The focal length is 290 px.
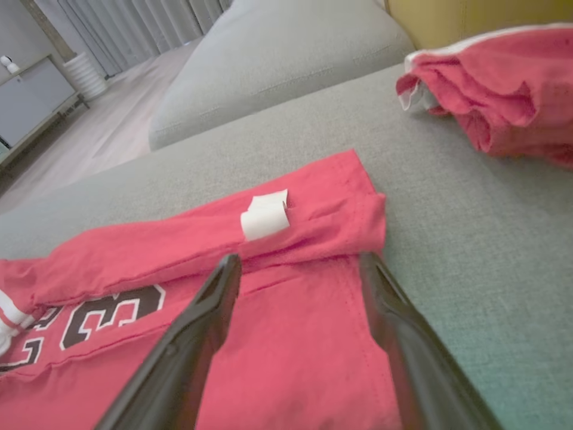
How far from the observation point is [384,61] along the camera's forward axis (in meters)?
0.51

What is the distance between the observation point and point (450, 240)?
154mm

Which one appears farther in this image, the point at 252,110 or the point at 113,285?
the point at 252,110

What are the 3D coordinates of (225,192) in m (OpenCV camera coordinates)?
(-0.051, -0.019, 0.252)

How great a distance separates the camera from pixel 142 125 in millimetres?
1853

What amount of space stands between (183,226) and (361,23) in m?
0.56

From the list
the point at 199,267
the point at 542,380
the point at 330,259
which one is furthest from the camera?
the point at 199,267

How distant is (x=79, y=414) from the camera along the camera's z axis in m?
0.15

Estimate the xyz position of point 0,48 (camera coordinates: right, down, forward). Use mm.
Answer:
(-2380, -1386, 2474)

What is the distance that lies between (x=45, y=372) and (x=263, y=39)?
2.272 ft

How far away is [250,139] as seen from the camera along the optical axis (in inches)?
12.33

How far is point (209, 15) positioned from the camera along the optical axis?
330.4 centimetres

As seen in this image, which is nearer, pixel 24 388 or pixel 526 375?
pixel 526 375

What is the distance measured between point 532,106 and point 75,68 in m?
3.67

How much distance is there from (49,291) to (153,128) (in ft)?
1.56

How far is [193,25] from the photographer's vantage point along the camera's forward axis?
3.37 metres

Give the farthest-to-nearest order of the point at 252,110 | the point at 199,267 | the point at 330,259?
1. the point at 252,110
2. the point at 199,267
3. the point at 330,259

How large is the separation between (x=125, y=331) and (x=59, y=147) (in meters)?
2.65

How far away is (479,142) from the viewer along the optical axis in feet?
0.53

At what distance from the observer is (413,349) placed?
65mm

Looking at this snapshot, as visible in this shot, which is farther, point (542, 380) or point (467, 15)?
point (467, 15)

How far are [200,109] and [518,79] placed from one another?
20.99 inches

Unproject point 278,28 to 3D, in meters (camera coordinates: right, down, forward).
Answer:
(-0.018, -0.417, 0.686)
